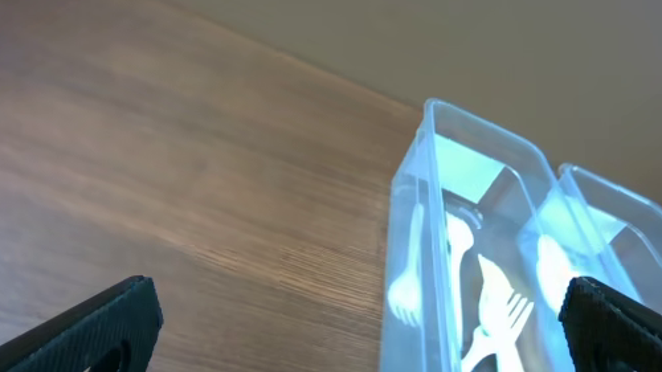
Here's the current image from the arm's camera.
Input: Horizontally speaking, is the forks located at (503, 309) right of the tool tip? (yes/no)
Output: yes
Input: How far in the gripper's pointing direction does the forks located at (503, 309) lie beyond the fingertips?
Output: approximately 19.7 centimetres
Input: Find the gripper-frame vertical offset from the pointing axis to the forks located at (503, 309).
Output: 21.4 centimetres down
